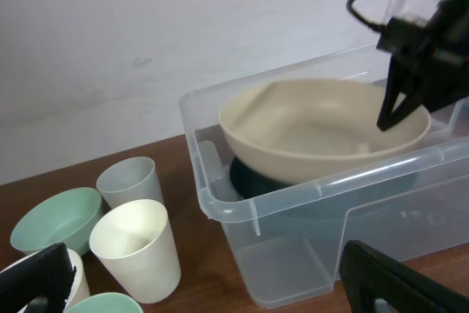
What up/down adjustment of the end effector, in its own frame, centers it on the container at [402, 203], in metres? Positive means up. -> -0.05
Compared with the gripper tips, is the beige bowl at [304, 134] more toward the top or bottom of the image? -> Top.
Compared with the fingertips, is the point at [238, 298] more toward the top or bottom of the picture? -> Bottom.
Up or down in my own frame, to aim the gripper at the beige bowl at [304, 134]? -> down
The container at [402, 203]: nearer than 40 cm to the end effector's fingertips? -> Yep.
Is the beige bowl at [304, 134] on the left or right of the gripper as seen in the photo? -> right
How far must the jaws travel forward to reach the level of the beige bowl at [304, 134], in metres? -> 0.29
